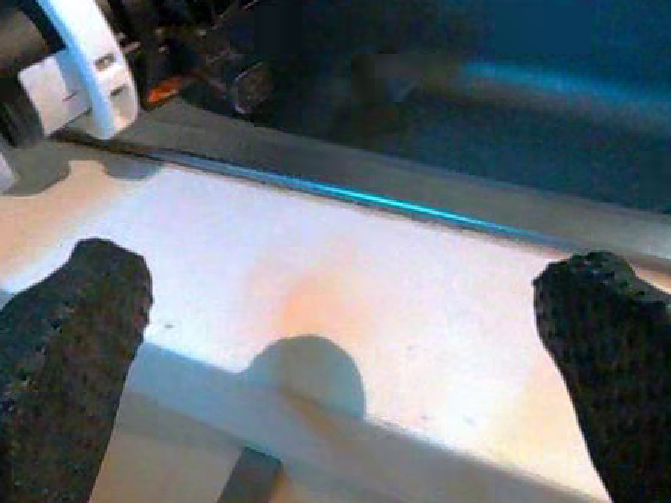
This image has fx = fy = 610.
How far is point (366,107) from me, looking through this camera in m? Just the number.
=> 0.520
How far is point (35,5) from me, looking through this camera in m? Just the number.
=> 0.138
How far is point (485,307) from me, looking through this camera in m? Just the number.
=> 0.163
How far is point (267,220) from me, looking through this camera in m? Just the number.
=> 0.188
